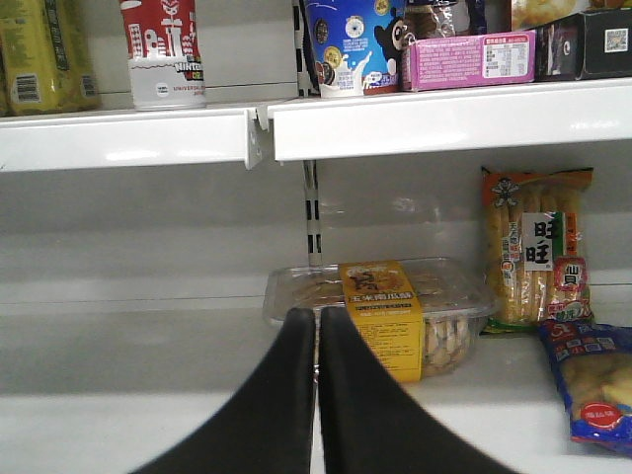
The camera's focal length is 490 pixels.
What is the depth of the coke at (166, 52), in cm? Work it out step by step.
Actual size: about 4.7 cm
Endpoints: (130, 57), (197, 49)
Apparent size = sqrt((197 - 130)^2 + (57 - 49)^2) = 67 px
Depth = focal length * actual size / apparent size = 490 * 4.7 / 67 = 34.4 cm
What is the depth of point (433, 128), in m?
0.266
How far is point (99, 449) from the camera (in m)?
0.453
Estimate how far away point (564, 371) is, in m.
0.473
